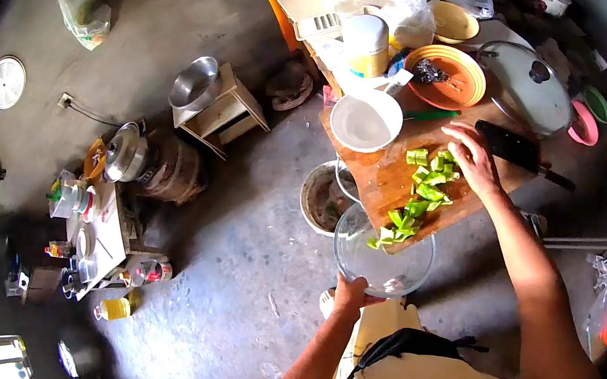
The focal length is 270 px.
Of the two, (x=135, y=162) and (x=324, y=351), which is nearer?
(x=324, y=351)

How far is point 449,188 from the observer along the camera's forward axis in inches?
19.24

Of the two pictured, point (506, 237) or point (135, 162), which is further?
point (135, 162)

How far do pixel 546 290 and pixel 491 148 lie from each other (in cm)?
34.1

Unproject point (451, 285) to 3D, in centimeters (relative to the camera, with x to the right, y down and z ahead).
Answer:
(75.7, 49.4, 116.1)

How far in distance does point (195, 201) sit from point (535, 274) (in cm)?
169.6

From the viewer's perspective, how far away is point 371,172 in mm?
539

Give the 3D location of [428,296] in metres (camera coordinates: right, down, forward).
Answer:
(0.637, 0.553, 1.188)

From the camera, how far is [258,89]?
61.75 inches

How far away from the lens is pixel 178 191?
1454mm

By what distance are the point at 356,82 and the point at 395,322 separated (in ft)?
2.229

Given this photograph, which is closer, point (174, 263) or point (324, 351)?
point (324, 351)

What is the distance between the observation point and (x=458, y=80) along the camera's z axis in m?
0.528

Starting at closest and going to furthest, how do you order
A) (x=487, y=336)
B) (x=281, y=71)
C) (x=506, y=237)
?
(x=506, y=237)
(x=487, y=336)
(x=281, y=71)

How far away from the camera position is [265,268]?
1.438 metres

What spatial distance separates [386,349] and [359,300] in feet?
0.402

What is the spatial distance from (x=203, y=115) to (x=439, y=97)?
1.191 metres

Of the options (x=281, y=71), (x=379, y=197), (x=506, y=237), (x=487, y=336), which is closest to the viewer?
(x=506, y=237)

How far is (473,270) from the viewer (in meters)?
1.129

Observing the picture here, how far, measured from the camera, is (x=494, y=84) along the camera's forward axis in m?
0.508

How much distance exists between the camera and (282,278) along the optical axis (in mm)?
1413

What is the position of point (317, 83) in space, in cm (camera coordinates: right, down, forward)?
(6.3, -66.3, 158.0)

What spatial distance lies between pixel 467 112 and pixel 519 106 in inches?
6.43
